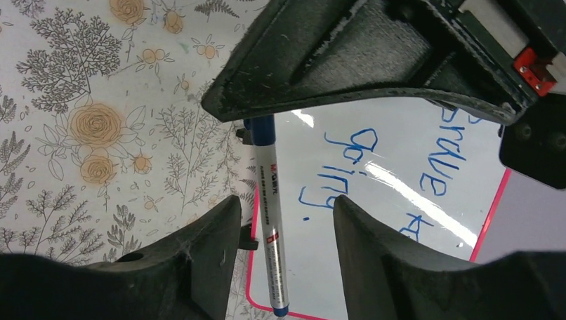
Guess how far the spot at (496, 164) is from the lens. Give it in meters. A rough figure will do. About 0.32 meters
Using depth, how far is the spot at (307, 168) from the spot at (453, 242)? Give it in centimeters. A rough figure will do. About 20 centimeters
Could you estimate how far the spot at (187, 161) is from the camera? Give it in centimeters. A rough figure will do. About 34 centimeters
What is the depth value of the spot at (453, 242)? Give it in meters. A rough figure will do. About 0.36 meters
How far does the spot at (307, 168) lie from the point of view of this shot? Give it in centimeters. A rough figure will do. About 36 centimeters
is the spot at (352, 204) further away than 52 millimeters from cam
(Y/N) Y
